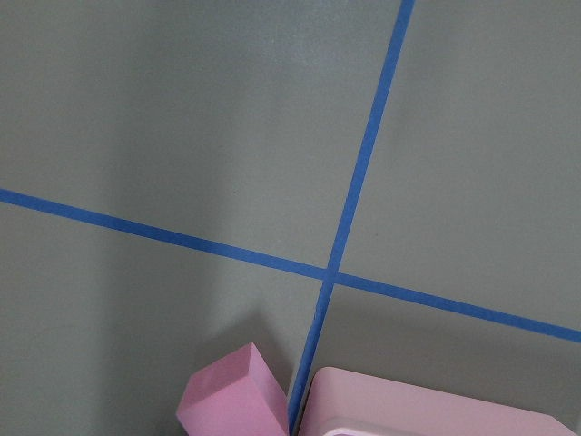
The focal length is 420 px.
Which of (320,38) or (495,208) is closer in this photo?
(320,38)

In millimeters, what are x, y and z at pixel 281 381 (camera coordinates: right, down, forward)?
(-8, 142, 362)

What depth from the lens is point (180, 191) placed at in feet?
1.109

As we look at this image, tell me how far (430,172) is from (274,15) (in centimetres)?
17.5

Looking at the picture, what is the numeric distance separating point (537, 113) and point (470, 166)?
6.9cm

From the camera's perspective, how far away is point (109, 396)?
14.07 inches

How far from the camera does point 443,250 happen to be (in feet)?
1.157

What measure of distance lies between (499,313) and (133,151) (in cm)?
33.6

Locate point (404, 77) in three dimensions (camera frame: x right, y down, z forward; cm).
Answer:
(9.1, -11.1, 33.3)

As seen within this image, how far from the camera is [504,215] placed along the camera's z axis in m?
0.351

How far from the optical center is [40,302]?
1.133ft

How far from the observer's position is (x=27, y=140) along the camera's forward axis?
1.079 ft

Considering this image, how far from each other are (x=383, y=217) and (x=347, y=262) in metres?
0.048

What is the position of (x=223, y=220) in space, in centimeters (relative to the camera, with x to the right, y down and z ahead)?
(-5.5, 0.3, 34.3)

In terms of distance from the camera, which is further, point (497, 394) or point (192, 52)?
point (497, 394)

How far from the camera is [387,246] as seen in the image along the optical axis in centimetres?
35.1

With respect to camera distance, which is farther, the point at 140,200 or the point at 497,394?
the point at 497,394

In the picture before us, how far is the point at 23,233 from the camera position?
1.108 ft

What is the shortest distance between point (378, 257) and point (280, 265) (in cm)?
8.2

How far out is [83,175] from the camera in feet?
1.095

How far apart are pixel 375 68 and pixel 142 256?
0.793ft
